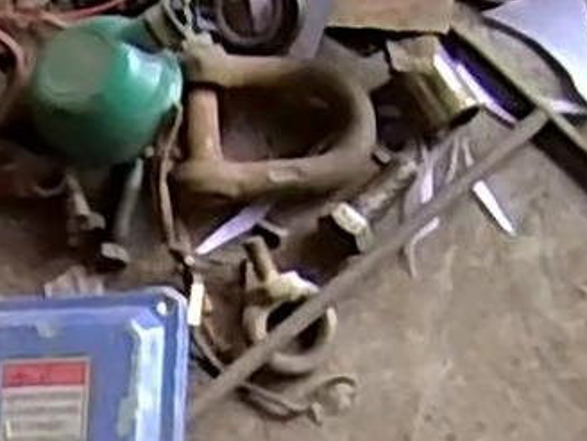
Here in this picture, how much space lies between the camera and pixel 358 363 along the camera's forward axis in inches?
22.60

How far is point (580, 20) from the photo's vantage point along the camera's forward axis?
0.626m

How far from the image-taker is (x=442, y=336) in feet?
1.899

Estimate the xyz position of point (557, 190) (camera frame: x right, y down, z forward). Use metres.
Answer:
(0.122, -0.014, 0.604)

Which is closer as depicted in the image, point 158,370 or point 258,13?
point 158,370

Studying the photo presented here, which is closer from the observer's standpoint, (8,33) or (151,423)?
(151,423)

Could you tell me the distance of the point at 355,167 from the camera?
59.1 centimetres

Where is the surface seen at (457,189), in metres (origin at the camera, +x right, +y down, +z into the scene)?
(0.076, -0.015, 0.600)

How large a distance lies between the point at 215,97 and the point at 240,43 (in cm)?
4.0

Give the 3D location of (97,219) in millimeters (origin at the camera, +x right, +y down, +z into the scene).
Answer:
(-88, 0, 569)

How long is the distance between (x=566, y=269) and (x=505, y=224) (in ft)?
0.110

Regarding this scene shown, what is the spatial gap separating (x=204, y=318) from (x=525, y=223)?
155 millimetres

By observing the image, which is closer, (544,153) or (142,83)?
(142,83)

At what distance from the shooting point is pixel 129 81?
545 mm

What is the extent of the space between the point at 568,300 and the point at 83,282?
219 millimetres

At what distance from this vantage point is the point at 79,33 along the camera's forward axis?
1.840ft

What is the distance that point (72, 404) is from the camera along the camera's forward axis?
0.529m

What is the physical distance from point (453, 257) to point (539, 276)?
3.9 centimetres

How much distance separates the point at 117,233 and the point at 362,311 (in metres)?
0.117

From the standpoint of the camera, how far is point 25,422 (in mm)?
530

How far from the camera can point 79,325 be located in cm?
54.0
